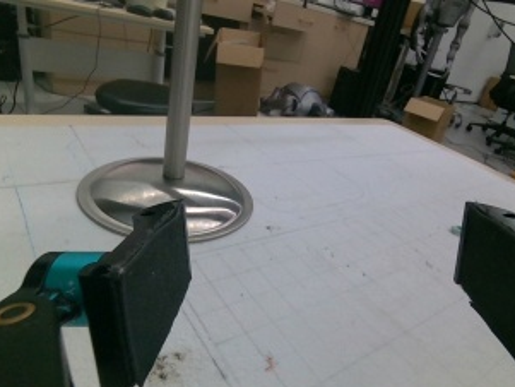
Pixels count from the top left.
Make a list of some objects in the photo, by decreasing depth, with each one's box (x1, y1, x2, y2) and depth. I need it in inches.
metal stand: [412, 26, 447, 98]; 130.6 in
cardboard box: [404, 96, 453, 142]; 112.5 in
cardboard box: [209, 27, 265, 116]; 84.1 in
metal stand: [17, 7, 34, 113]; 66.6 in
round stool: [94, 79, 169, 116]; 46.4 in
metal stand: [77, 0, 253, 241]; 13.0 in

